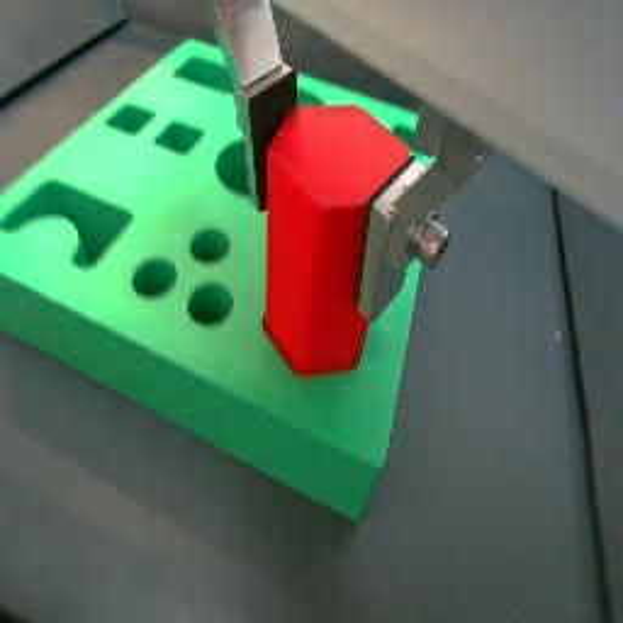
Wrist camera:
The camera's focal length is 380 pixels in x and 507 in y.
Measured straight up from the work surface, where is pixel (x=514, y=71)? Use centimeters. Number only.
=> 16.7
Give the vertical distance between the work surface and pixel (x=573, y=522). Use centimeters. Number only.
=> 0.0
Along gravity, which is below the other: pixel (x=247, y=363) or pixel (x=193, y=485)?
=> pixel (x=193, y=485)
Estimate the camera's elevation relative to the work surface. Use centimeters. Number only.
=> 19.0
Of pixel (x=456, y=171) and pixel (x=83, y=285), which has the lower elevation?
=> pixel (x=83, y=285)
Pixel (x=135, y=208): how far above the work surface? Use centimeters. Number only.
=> 4.9
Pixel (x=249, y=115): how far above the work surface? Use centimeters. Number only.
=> 12.6
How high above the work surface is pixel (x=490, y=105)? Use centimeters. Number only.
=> 16.2
